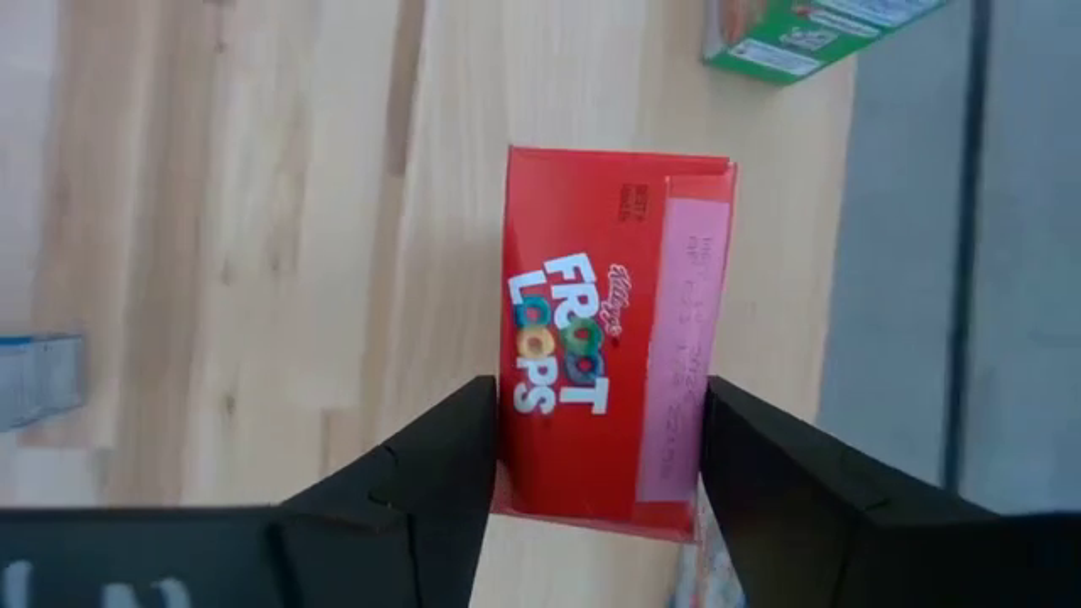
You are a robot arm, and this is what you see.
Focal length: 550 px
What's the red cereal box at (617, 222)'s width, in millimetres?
35
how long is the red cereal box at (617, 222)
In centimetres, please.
6.3
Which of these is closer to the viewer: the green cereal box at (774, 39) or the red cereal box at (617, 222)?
red cereal box
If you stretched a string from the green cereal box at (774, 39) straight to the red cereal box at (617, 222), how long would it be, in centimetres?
16.6
